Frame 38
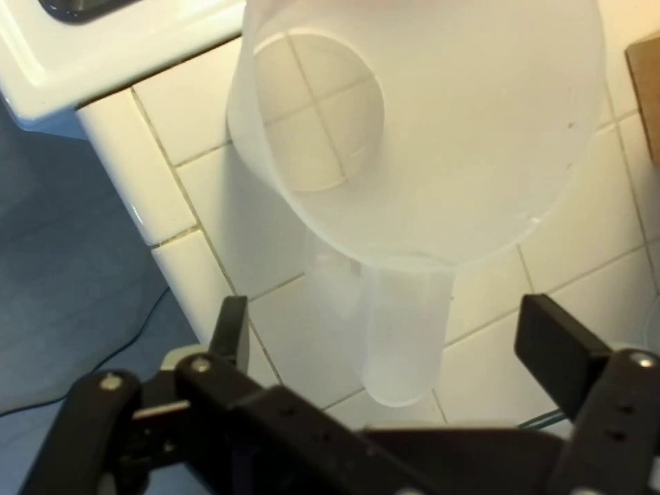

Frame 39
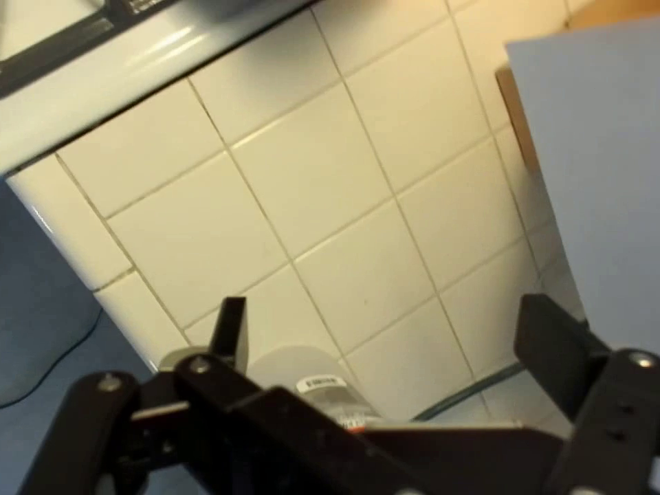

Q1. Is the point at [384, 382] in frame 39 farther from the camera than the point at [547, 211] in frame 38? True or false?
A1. True

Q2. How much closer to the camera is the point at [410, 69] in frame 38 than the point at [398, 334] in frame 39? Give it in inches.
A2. 5.0 inches

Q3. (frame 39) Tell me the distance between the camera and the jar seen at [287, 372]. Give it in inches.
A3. About 16.5 inches

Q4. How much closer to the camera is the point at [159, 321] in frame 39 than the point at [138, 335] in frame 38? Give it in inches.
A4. 34.5 inches

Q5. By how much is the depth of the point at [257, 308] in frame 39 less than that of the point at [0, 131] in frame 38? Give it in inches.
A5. 26.9 inches

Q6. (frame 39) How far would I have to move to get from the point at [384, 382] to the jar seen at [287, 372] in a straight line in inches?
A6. About 5.1 inches

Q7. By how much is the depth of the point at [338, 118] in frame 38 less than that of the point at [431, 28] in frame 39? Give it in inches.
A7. 2.6 inches

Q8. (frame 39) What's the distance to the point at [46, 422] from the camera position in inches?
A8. About 52.1 inches

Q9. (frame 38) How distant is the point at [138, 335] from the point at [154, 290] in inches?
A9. About 5.0 inches

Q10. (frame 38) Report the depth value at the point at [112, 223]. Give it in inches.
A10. About 48.1 inches

